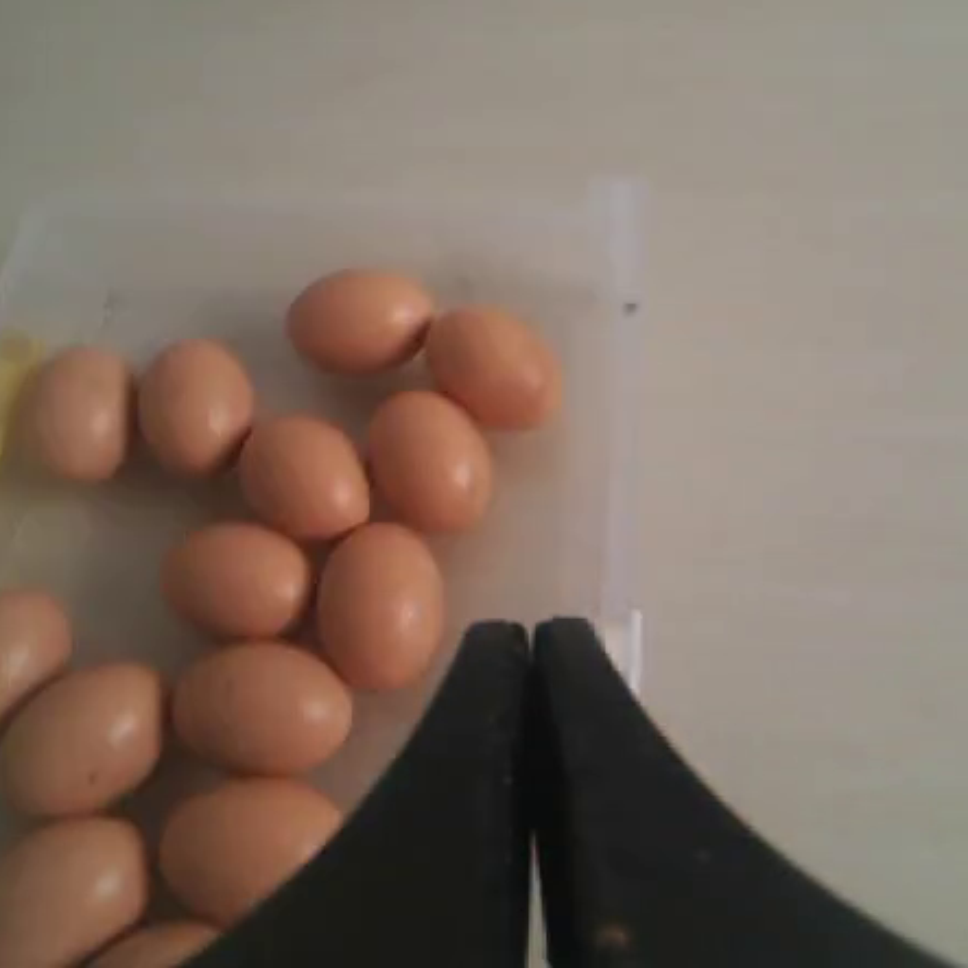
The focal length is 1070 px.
- Would you say the brown egg located at (379, 586) is left or right of the gripper? Reply in plain English.
- For the brown egg located at (379, 586), it's left.
- Can you tell how far the brown egg located at (379, 586) is from the camera? Reply in plain English.
- 34.7cm, roughly.
